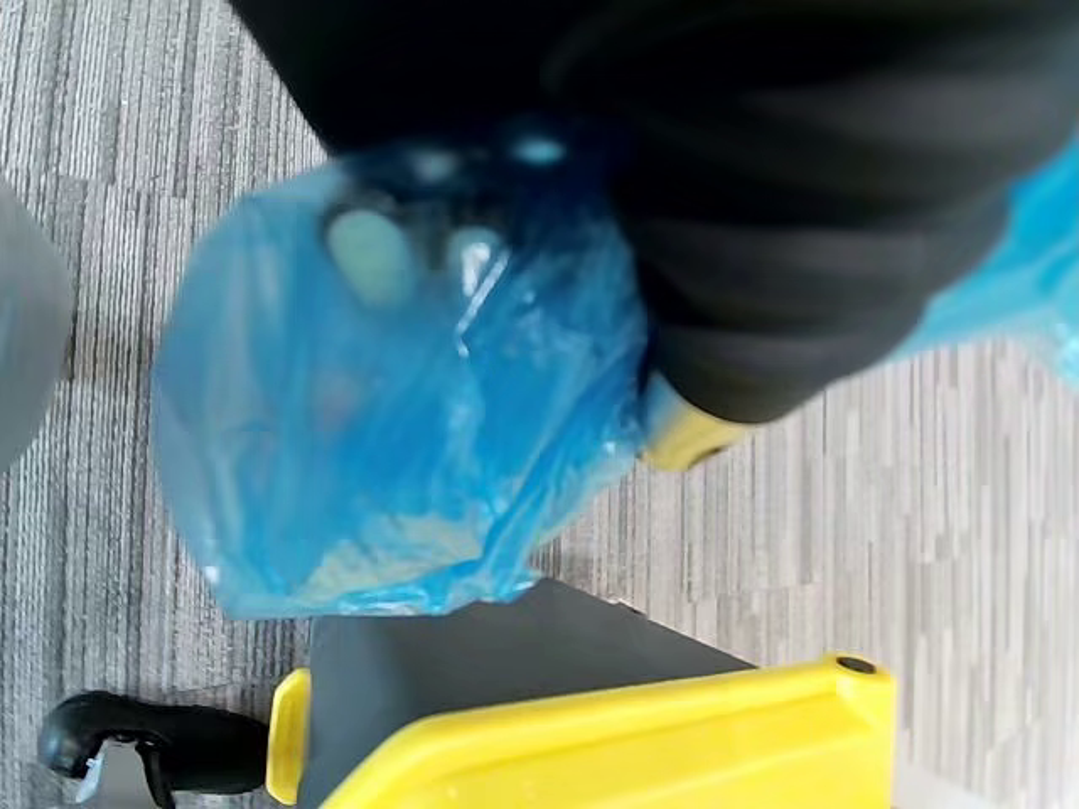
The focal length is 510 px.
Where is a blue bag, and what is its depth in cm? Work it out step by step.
Position in the image: (395, 371)
Edges: (353, 158), (446, 610)
Apparent span = √((446 - 353)² + (610 - 158)²) = 461 px
True span ≈ 7.8 cm
Depth = focal length × true span / apparent span = 510 × 7.8 / 461 = 8.6 cm
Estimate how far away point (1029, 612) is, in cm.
122.2
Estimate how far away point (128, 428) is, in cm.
46.7
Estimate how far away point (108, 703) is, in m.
0.439
